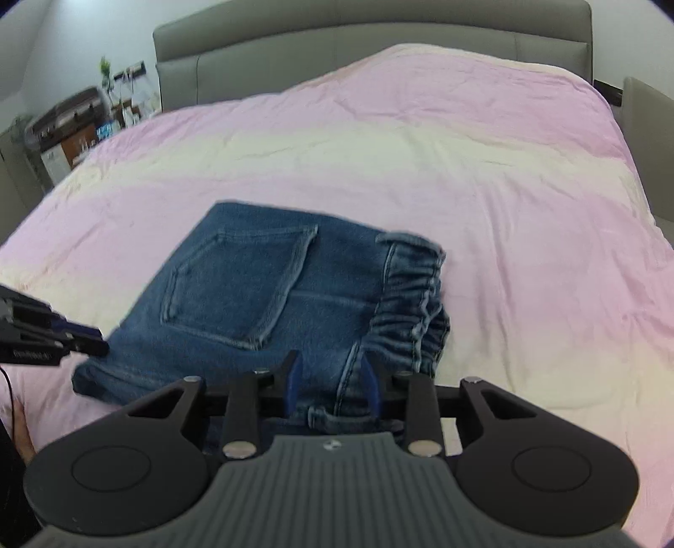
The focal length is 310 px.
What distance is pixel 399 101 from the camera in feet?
2.180

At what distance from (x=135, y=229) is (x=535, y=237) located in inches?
24.95

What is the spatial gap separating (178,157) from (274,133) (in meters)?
0.258

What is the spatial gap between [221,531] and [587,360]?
329 mm

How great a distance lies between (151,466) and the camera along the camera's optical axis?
48 mm

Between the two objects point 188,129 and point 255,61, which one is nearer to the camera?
point 188,129

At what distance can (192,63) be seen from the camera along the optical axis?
1.122m

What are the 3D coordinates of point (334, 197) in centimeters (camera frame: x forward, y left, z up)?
(44.8, 0.4, 12.6)

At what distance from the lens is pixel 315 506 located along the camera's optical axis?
0.044 metres

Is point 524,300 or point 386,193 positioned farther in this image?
point 386,193

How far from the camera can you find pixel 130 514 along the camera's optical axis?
0.114 ft

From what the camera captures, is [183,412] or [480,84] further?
[480,84]

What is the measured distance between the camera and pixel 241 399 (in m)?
0.079

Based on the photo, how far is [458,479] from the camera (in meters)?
0.049

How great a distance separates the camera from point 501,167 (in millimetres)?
463

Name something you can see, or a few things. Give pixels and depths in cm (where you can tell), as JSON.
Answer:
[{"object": "cluttered nightstand", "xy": [72, 127]}, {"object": "grey headboard", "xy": [337, 42], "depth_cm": 90.7}]

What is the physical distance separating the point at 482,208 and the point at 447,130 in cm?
27.5

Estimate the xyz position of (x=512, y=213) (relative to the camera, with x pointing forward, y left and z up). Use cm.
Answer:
(38.0, -24.3, 9.7)
